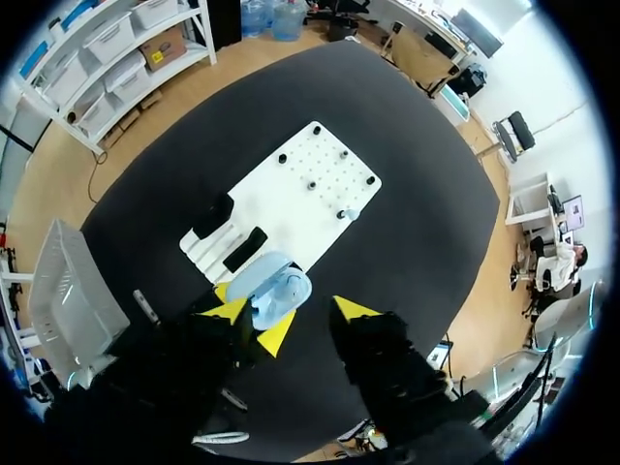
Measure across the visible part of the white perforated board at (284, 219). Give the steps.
Real size ≈ 15.9 cm
Opposite edges: (243, 178), (321, 256)
Apparent size = √((321 - 243)² + (256 - 178)²) = 110 px
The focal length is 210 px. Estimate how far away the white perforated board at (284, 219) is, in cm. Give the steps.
Distance = focal length × real size / apparent size = 210 × 15.9 / 110 = 30.4 cm
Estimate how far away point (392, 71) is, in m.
0.394
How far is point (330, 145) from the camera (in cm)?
31.5
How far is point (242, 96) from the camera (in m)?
0.314
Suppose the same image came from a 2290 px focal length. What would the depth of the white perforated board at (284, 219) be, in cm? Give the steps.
Distance = focal length × real size / apparent size = 2290 × 15.9 / 110 = 331.0 cm
